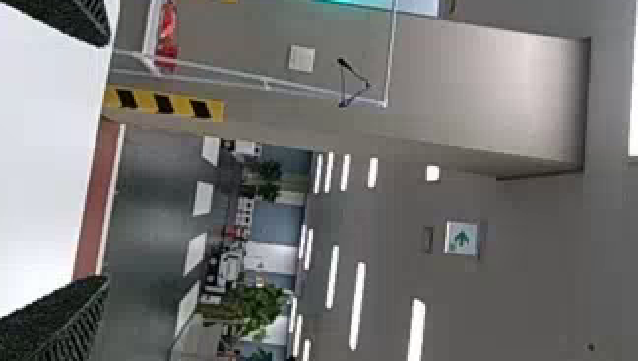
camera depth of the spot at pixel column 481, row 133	227 centimetres.
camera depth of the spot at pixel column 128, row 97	207 centimetres.
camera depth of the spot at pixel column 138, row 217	366 centimetres.
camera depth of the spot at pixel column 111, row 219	302 centimetres.
